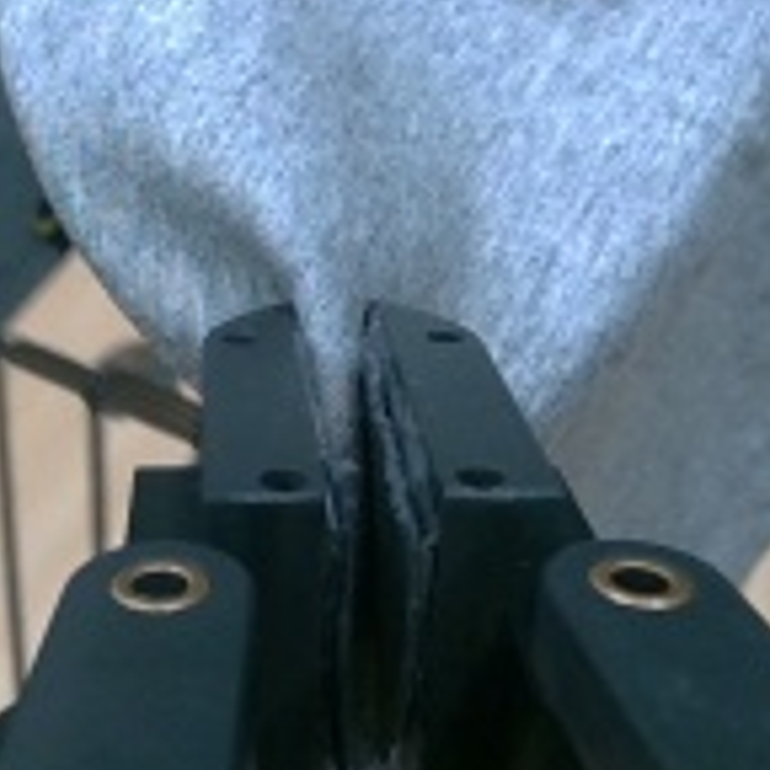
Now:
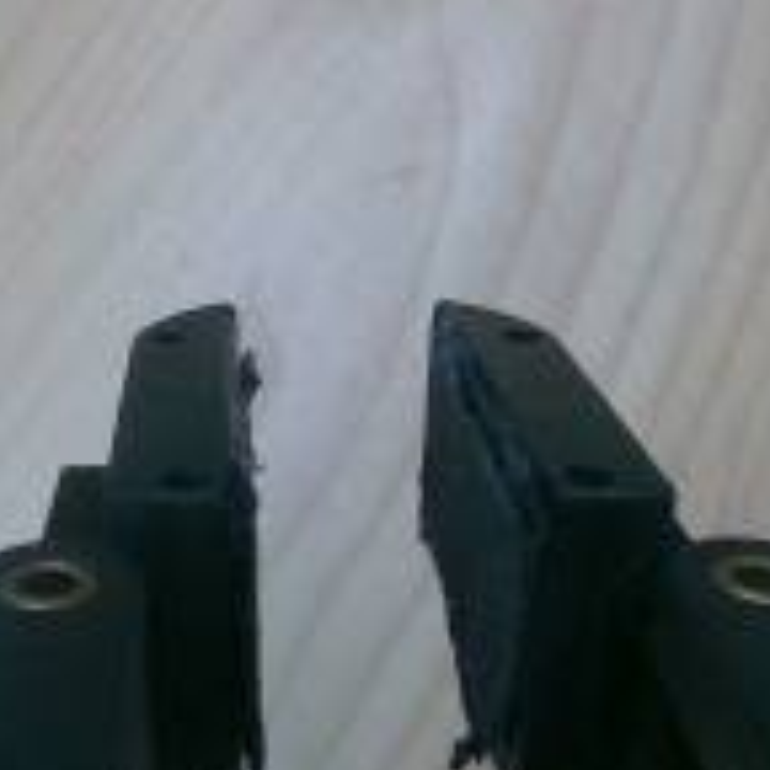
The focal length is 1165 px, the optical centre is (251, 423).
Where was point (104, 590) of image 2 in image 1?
on the gripper
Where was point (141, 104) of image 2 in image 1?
out of view
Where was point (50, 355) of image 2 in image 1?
out of view
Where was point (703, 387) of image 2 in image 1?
out of view
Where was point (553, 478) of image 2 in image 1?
on the gripper
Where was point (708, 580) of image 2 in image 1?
on the gripper
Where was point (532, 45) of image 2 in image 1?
out of view
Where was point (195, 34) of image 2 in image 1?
out of view
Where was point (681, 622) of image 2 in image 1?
on the gripper
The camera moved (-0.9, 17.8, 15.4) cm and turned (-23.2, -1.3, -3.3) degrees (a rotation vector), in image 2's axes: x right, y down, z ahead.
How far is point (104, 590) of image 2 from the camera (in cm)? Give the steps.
In image 1: it moves with the camera, so can't triangulate
Depth: about 7.6 cm
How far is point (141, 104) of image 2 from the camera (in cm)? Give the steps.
In image 1: out of view, so can't triangulate
Depth: about 19.5 cm
